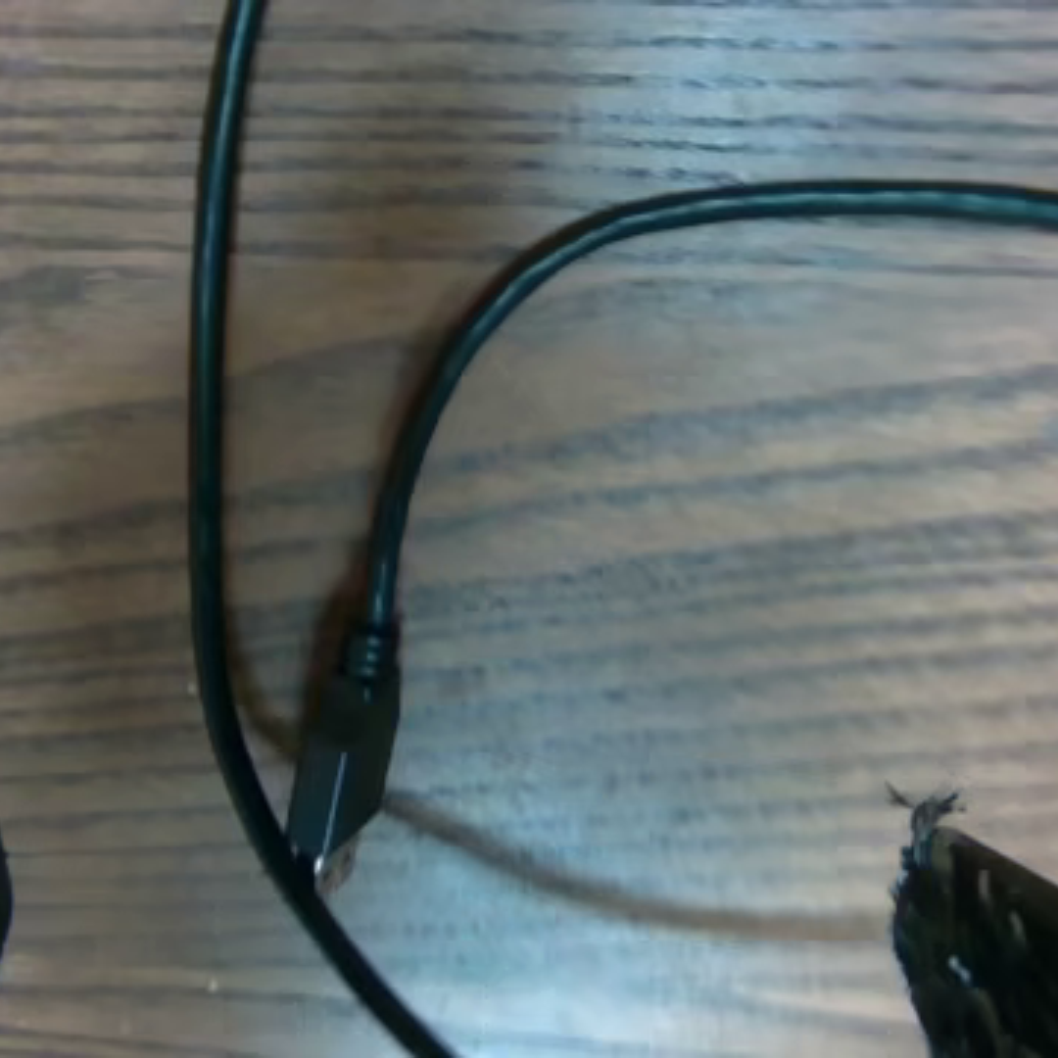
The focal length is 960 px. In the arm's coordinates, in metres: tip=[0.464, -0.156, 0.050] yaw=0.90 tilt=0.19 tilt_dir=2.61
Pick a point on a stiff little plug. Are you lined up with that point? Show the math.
Stiff little plug: at (339, 780)
Going straight down, the gripper lands at: (468, 656)
Error right in the picture ≈ -0.019 m
Error up in the picture ≈ -0.014 m
Picture right, in the arm's axes = (cos(yaw), sin(yaw)) = (cos(0.90), sin(0.90)) = (0.622, 0.783)
Picture up, in the arm's axes = (-sin(yaw), cos(yaw)) = (-0.783, 0.622)
Move = error right · picture right + error up · picture up = -0.019 · (0.622, 0.783) + (-0.014) · (-0.783, 0.622) = (-0.001, -0.024) m
New position = tip + move = (0.464, -0.156) + (-0.001, -0.024) = (0.463, -0.180) m
Length of the move = √((-0.001)² + (-0.024)²) = 0.024 m
Lined up (within 0.02 m)? 0.024 ≥ 0.02, so no
